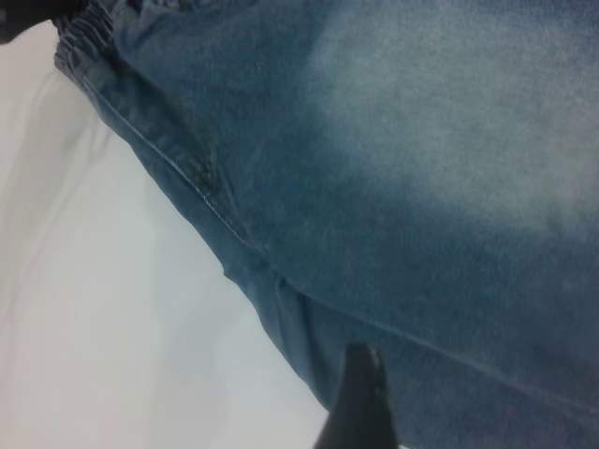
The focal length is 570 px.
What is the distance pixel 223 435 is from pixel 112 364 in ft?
0.362

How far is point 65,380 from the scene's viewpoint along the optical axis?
409mm

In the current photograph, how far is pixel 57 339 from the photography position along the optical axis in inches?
16.69

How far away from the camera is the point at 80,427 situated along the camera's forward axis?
1.288 feet

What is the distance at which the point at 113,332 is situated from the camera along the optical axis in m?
0.399

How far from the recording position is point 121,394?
15.02 inches

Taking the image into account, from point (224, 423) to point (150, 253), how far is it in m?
0.131

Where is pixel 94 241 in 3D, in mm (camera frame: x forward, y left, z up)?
(428, 149, -9)

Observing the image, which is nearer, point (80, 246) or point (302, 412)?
point (302, 412)

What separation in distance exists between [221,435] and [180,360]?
0.185 ft

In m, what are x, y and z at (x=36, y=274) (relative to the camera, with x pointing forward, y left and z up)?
(0.454, 0.204, -0.036)

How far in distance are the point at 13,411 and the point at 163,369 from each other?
15.2 cm

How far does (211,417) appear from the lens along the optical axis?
332 mm

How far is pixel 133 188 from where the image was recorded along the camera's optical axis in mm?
421

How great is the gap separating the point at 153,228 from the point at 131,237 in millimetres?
23

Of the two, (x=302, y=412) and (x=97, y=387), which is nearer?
(x=302, y=412)

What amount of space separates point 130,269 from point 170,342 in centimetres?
6.8

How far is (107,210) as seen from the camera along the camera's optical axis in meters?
0.430

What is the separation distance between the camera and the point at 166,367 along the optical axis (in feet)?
1.194

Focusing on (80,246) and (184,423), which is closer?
(184,423)

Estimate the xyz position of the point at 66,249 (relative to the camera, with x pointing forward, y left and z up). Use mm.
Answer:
(443, 176, -15)
